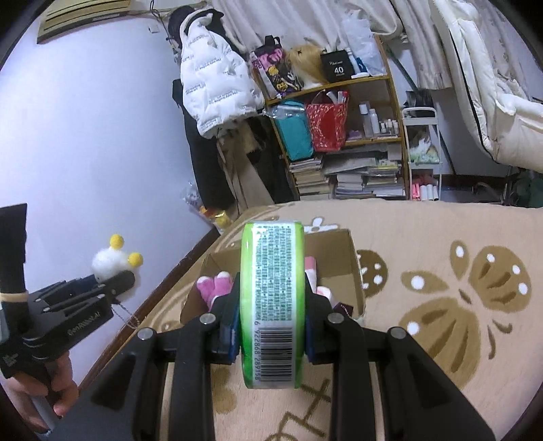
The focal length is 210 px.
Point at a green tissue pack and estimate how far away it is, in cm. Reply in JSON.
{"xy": [271, 298], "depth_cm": 8.4}
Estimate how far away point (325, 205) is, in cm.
57.9
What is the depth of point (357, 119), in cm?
101.1
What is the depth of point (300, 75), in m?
0.911
